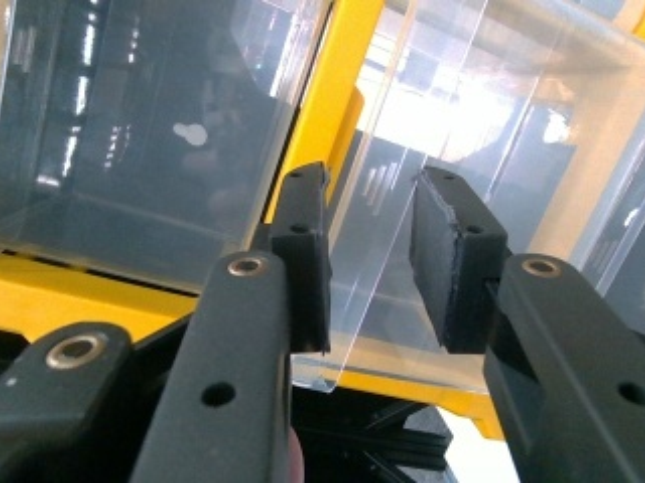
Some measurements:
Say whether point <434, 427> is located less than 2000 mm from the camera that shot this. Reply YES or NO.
YES
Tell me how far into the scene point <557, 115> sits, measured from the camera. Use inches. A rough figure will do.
6 in
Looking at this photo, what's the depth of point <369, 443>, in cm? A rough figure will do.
127 cm
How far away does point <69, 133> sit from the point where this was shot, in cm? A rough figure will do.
13 cm
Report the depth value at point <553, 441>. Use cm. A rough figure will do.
6 cm
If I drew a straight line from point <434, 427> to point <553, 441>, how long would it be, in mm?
1439 mm
